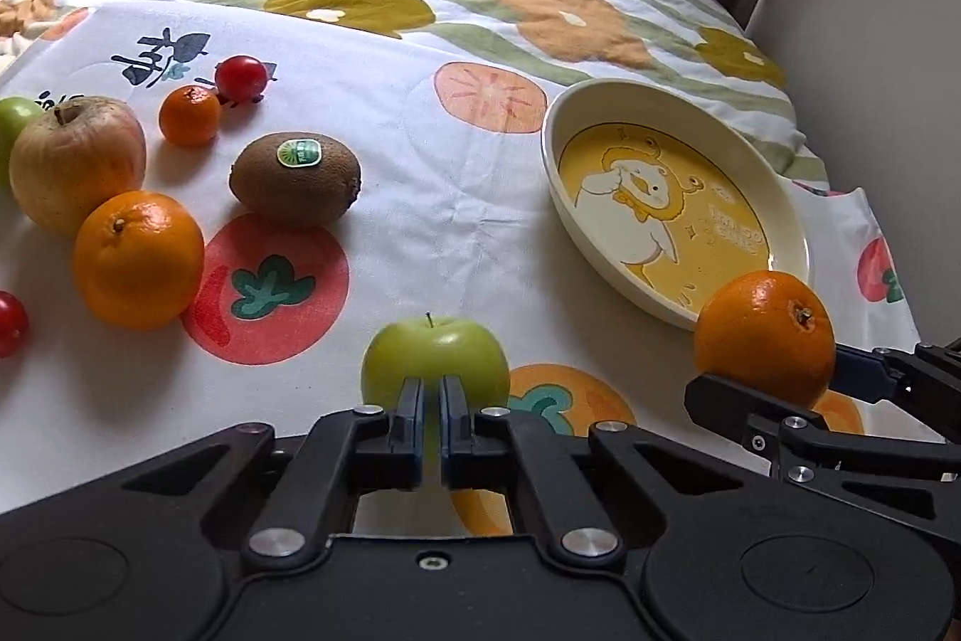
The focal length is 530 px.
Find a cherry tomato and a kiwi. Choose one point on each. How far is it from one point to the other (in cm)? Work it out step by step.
Cherry tomato: at (240, 77), depth ≈ 28.6 cm
Kiwi: at (296, 179), depth ≈ 23.3 cm
Gap in the image plane ≈ 9.0 cm
Depth gap = 28.6 - 23.3 = 5.3 cm
Distance = √(gap in the image plane² + depth gap²) = √(9.0² + 5.3²) = 10.4 cm
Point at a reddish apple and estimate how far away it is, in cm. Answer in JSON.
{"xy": [76, 163], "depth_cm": 18.9}
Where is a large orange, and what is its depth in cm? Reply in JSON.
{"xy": [138, 260], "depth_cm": 18.3}
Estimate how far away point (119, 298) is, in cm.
18.4
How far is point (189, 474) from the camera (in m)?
0.082
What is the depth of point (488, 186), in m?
0.298
